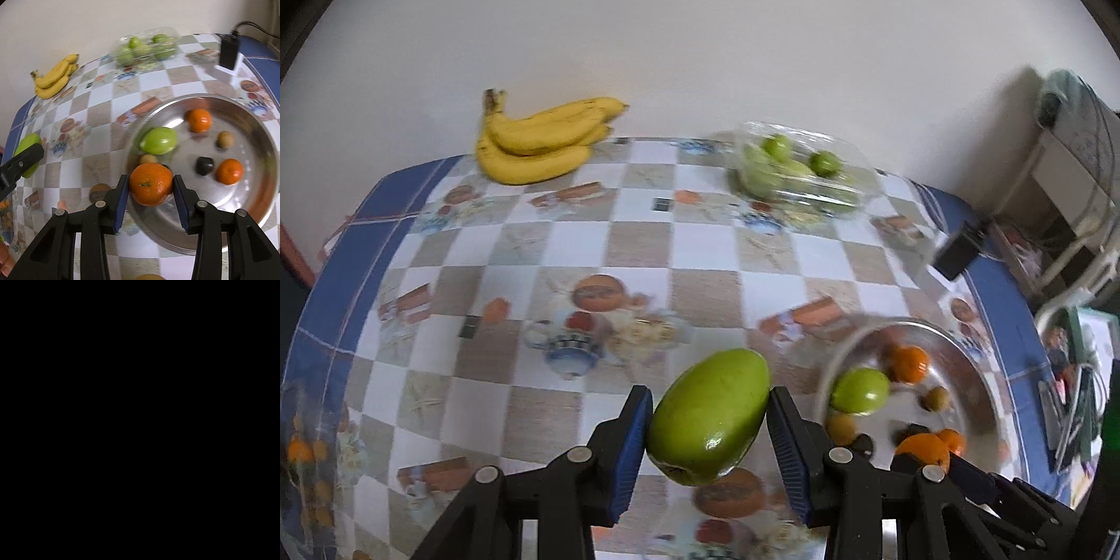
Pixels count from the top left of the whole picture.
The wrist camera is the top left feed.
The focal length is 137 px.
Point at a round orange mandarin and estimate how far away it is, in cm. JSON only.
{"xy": [151, 183], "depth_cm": 10.4}
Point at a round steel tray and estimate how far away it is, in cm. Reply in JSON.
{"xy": [250, 202], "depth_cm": 14.4}
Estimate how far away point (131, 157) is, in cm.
19.2
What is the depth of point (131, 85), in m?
0.286
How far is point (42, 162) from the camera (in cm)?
27.5
